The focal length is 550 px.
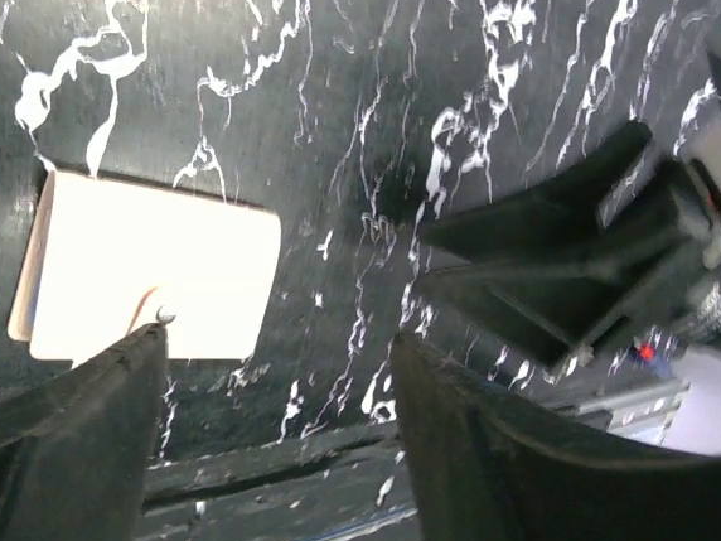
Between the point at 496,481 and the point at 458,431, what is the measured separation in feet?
0.054

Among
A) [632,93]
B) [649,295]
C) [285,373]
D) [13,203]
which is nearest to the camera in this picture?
[13,203]

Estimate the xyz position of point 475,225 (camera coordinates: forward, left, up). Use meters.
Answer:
(0.297, -0.059, 0.024)

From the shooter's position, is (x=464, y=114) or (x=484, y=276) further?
(x=464, y=114)

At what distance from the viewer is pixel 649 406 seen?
728 mm

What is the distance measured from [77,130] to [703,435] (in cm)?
82.5

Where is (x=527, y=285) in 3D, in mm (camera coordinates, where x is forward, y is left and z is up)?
(254, -73, -7)

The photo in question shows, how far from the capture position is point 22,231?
200 mm

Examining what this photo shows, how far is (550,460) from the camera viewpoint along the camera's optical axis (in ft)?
0.211

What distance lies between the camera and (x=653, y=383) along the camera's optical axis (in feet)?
2.316

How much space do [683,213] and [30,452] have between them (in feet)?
0.797

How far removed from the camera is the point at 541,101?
369 mm

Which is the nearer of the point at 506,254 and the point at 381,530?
the point at 506,254

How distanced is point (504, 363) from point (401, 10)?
30.2 cm

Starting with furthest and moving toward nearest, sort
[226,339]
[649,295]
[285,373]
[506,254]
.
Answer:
[285,373] > [506,254] > [226,339] > [649,295]

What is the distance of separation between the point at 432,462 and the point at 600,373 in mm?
550

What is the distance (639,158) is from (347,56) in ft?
0.480

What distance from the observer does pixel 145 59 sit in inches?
8.12

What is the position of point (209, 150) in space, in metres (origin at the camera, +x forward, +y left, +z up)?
(0.238, 0.068, 0.054)

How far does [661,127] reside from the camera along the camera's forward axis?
478 mm

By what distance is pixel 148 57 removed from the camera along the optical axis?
0.206 meters

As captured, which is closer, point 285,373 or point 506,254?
point 506,254

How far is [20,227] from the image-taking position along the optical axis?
19.9 cm
